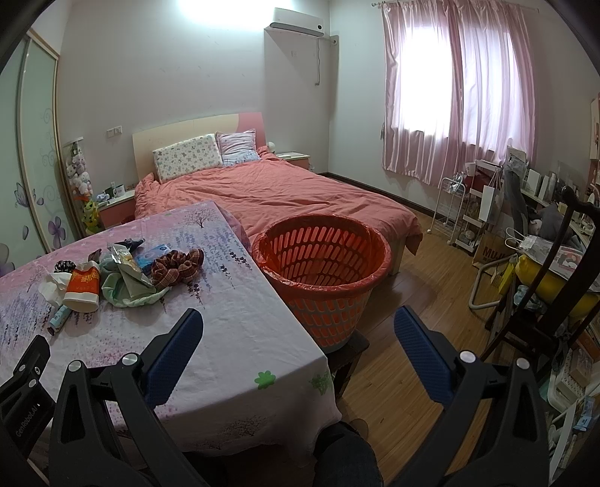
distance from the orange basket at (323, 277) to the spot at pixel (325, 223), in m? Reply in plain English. approx 0.162 m
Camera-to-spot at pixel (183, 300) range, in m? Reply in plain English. 0.304 m from the camera.
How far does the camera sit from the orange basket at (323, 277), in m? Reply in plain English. It's roughly 0.637 m from the lens.
